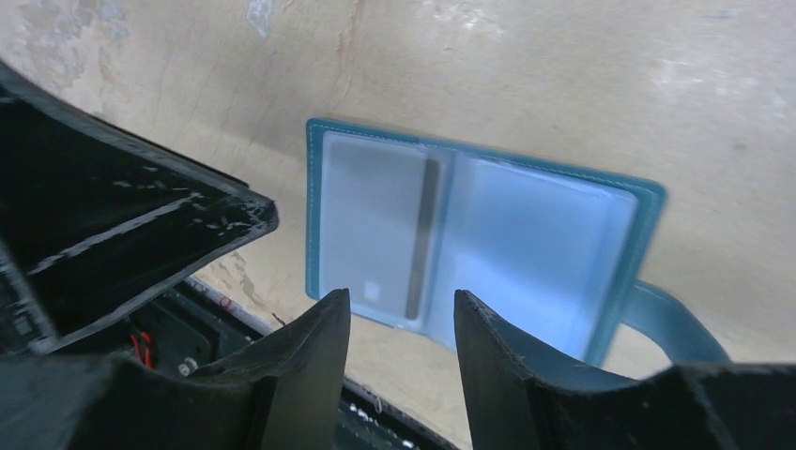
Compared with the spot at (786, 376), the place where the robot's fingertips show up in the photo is higher.
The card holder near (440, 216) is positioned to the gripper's right.
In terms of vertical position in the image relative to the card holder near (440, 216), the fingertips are further down.
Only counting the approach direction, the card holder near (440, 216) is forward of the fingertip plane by 4.9 cm.
